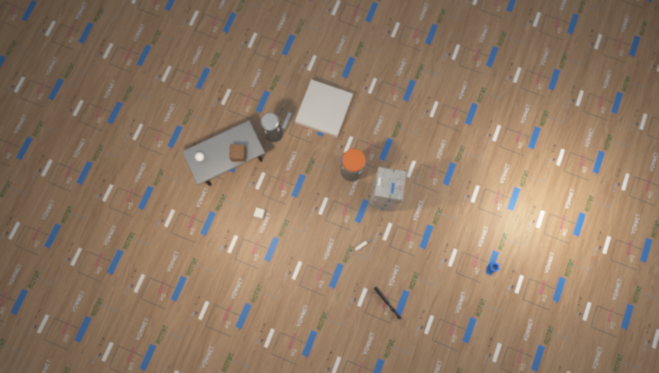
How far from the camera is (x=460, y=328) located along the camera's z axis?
142.3 cm

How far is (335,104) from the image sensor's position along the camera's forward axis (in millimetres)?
1521

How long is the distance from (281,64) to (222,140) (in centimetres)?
32.8

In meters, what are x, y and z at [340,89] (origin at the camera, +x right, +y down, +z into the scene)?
(0.035, -0.298, 1.530)

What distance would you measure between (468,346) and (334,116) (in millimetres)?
777

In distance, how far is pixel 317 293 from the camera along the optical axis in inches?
56.68

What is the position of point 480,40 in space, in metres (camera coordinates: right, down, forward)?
(0.484, -0.469, 1.588)

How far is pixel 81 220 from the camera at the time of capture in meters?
1.48

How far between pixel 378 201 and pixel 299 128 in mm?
362

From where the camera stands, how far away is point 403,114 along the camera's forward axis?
1.54 metres

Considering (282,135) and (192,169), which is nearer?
(192,169)

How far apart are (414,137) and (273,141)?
0.43 meters

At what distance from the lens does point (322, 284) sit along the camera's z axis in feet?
4.74

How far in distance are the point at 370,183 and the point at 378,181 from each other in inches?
8.71

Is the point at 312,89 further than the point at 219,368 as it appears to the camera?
Yes

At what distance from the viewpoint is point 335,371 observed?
55.13 inches

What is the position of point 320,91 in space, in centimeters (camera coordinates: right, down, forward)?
(-2.8, -29.3, 152.9)

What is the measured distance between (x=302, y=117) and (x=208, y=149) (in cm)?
29.8

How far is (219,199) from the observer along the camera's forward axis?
4.887 ft

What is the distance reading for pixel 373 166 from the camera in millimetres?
1510
